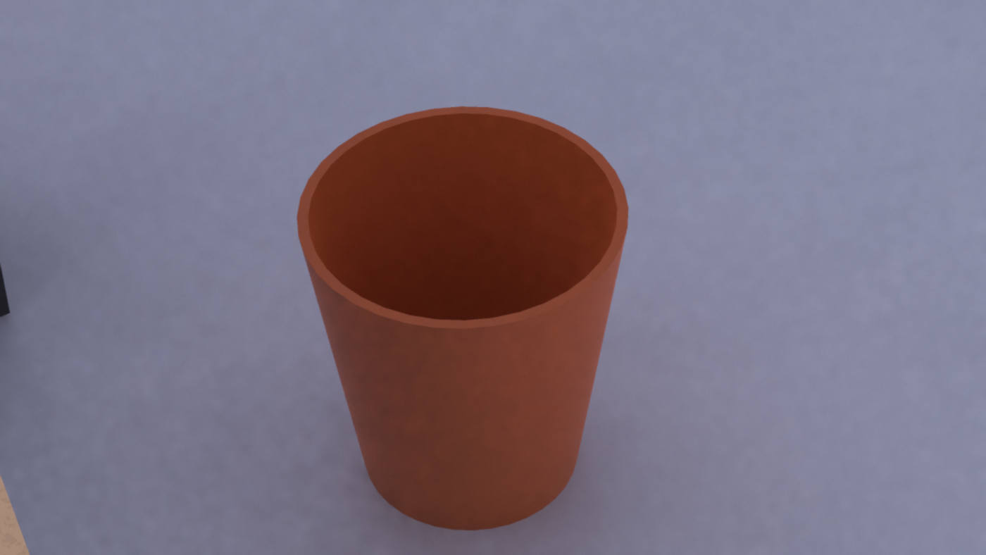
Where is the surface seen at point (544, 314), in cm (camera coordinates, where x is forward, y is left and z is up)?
(68.9, -1.3, -0.9)

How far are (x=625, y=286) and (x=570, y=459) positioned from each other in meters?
0.087

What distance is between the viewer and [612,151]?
0.875 metres

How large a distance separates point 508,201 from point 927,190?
16.6cm

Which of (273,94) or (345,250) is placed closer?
(345,250)

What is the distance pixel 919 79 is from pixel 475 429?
0.838 feet

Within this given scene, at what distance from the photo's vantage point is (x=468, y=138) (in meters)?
0.751

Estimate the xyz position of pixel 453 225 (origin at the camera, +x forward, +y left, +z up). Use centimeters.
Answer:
(76.8, 1.1, 1.5)

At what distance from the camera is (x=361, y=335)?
702 mm

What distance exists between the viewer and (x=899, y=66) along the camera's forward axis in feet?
2.967

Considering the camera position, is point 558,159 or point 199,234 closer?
point 558,159

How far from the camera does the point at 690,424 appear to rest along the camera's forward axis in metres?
0.786

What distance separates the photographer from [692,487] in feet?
2.520

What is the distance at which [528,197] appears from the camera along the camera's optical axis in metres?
0.757

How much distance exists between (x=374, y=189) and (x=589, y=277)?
0.082 metres

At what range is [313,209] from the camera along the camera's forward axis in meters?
0.724

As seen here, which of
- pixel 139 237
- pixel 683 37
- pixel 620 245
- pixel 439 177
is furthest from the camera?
pixel 683 37

